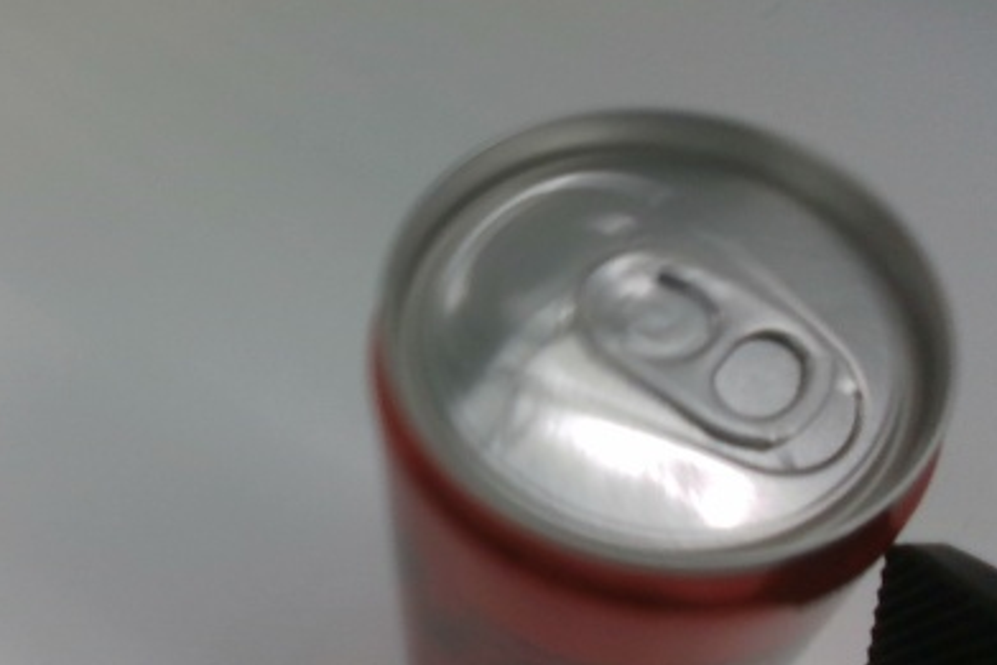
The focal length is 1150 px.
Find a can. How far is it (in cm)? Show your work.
Position in the image: (664, 431)
Opposite edges: (386, 448), (939, 448)
Span in the image = 939 - 386 = 553 px
Physical span ≈ 7.2 cm
Distance from the camera = focal length × physical span / span in the image = 1150 × 7.2 / 553 = 15.0 cm
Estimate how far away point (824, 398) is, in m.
0.151
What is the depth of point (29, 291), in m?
0.292
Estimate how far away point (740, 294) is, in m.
0.157
